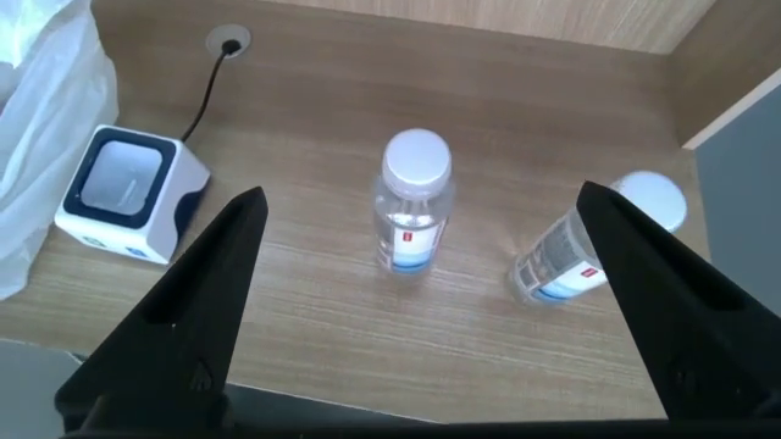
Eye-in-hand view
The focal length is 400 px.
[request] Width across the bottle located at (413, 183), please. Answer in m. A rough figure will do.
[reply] 0.06
